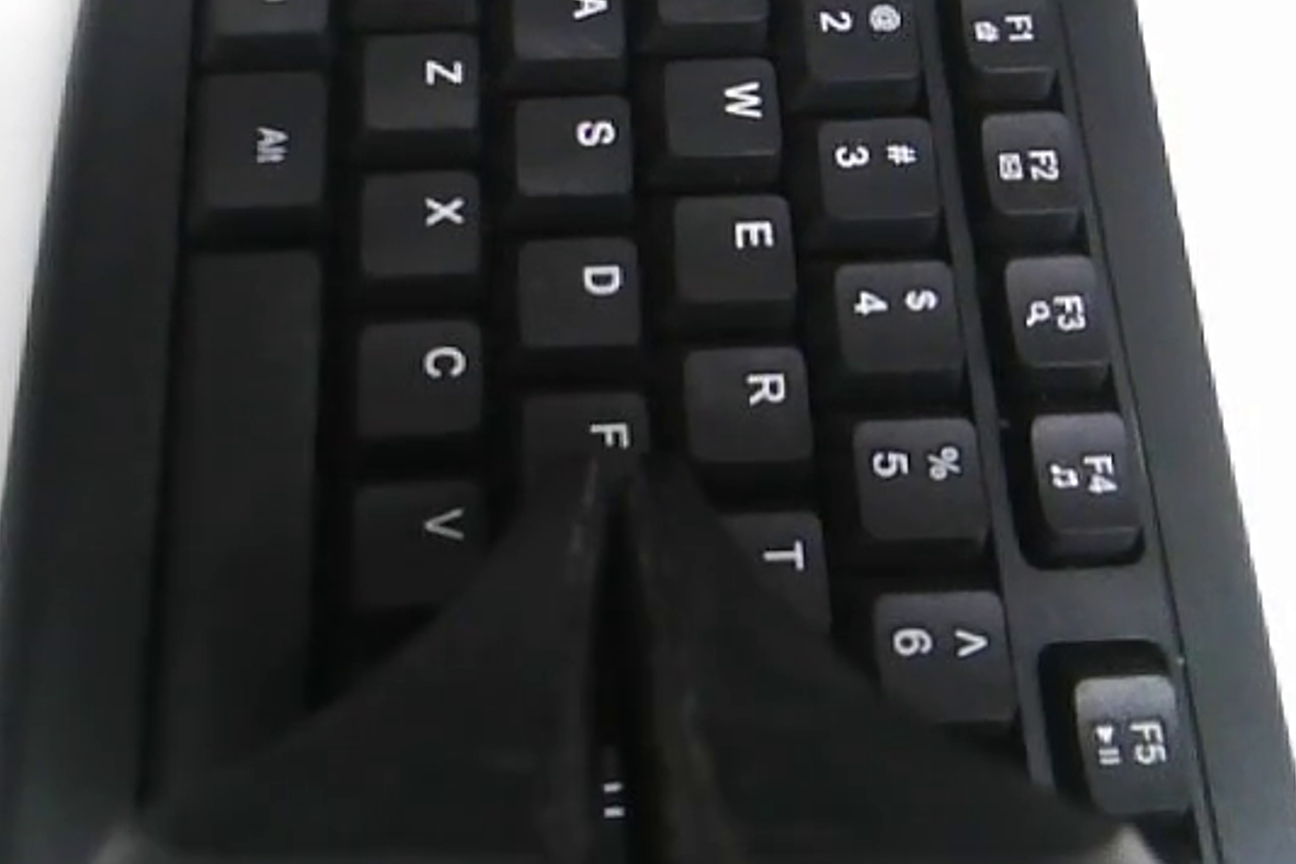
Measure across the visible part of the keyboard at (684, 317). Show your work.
Real span ≈ 14.3 cm
Opposite edges: (32, 317), (1195, 317)
Span in pixels = 1195 − 32 = 1163 px
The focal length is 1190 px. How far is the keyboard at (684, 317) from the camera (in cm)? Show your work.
Distance from the camera = focal length × real span / span in pixels = 1190 × 14.3 / 1163 = 14.6 cm
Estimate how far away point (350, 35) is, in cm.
15.6
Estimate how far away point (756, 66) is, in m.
0.153
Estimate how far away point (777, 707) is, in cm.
7.1
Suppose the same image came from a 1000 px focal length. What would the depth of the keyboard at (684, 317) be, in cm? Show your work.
Distance from the camera = focal length × real span / span in pixels = 1000 × 14.3 / 1163 = 12.3 cm
